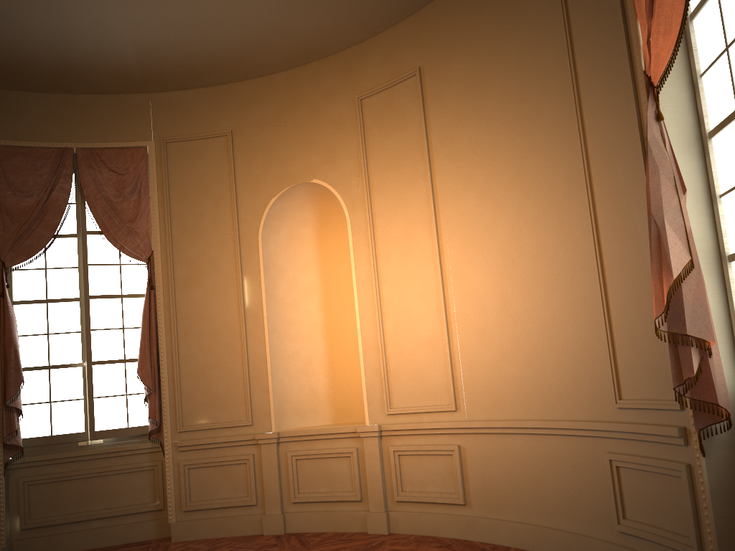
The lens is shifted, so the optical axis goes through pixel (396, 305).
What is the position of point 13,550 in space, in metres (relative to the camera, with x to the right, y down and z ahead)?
(-3.37, 2.16, 5.60)

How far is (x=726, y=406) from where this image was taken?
292cm

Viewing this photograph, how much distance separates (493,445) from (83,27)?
4573mm

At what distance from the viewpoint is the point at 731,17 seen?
285 centimetres

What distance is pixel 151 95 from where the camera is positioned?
6.23 m

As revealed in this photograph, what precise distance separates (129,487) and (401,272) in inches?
129

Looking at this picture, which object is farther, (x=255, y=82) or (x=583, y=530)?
(x=255, y=82)

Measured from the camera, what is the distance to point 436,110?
16.8 ft

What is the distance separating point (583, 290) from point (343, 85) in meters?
3.11

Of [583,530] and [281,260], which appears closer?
[583,530]

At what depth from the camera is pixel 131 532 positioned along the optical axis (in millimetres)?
5871

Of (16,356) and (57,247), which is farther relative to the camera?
(57,247)

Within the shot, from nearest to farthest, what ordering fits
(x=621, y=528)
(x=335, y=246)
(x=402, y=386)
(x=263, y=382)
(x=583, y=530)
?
(x=621, y=528)
(x=583, y=530)
(x=402, y=386)
(x=263, y=382)
(x=335, y=246)

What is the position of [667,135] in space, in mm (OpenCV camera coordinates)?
(1333, -837, 3139)

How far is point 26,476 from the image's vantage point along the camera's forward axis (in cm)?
573

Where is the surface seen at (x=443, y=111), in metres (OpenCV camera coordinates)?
(0.37, -1.54, 5.07)

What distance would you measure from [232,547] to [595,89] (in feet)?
14.6

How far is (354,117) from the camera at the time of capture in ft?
18.7

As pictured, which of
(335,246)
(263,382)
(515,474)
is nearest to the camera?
(515,474)

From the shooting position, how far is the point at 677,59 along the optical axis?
10.7 feet

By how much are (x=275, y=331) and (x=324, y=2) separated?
286cm

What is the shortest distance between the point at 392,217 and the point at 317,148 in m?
1.08

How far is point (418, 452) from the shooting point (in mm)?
5150
